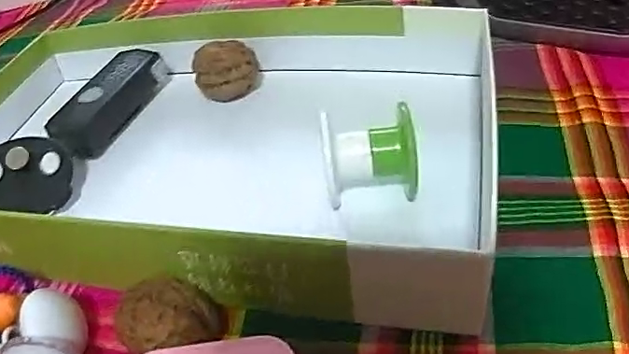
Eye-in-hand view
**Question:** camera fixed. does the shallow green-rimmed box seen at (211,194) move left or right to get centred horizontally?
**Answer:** right

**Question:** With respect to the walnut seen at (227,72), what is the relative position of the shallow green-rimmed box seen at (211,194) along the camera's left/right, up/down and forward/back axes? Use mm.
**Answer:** left: 3 millimeters / down: 57 millimeters / back: 28 millimeters

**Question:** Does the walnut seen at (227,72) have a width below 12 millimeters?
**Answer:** no

